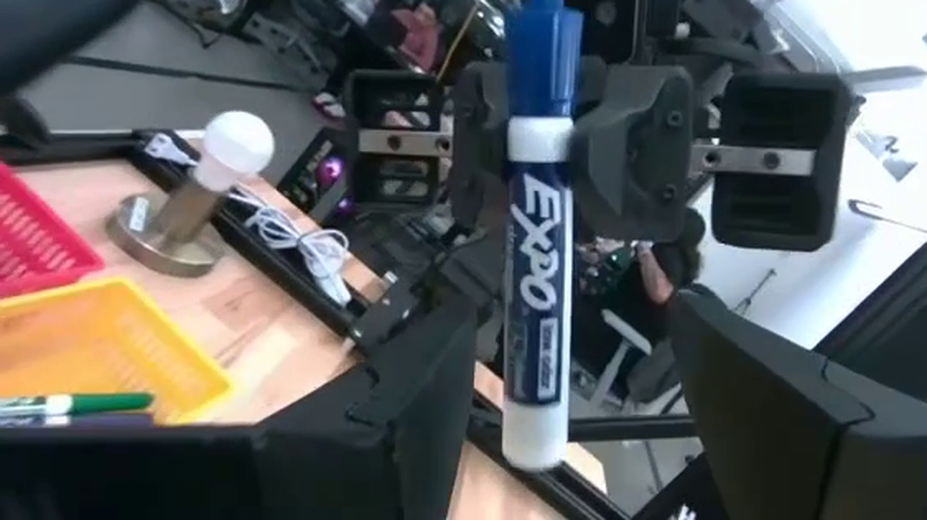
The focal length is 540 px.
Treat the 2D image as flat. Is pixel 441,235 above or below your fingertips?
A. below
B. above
B
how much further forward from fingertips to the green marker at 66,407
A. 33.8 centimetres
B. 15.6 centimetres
B
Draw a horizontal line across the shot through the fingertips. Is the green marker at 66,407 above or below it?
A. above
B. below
B
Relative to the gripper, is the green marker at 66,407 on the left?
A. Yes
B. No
A
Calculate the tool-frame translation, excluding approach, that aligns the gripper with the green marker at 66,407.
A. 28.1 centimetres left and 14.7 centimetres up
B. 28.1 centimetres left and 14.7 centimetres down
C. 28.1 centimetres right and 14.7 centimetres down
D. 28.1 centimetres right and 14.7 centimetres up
B
